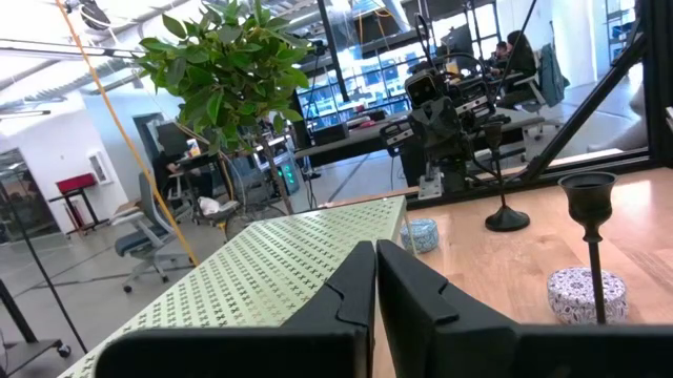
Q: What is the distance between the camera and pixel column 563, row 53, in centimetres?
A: 374
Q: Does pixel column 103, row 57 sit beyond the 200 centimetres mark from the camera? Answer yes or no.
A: Yes.
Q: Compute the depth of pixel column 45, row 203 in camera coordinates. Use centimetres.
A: 505
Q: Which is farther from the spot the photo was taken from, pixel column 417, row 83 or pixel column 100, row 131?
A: pixel column 100, row 131
